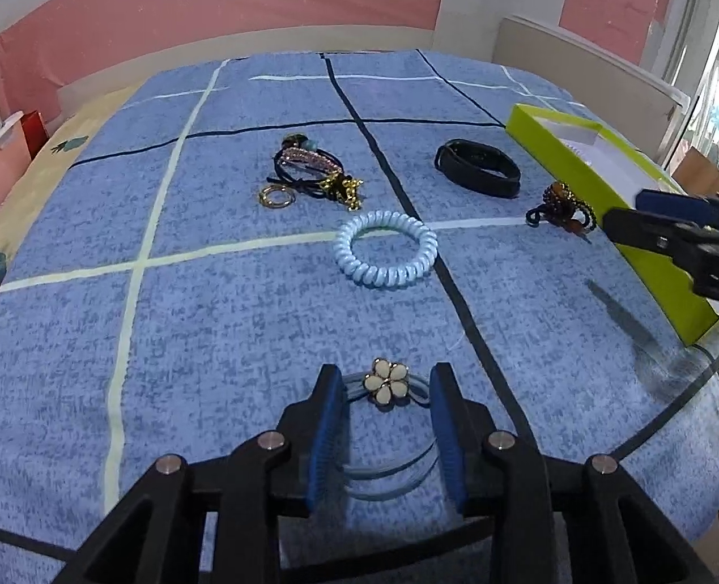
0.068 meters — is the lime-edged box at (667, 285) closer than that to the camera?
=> no
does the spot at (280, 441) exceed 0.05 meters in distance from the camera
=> yes
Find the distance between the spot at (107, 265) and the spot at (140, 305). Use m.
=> approx. 0.046 meters
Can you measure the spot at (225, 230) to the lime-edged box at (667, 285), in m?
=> approx. 0.279 meters
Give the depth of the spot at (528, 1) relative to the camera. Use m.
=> approx. 0.945 meters
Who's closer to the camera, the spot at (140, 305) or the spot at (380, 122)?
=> the spot at (140, 305)
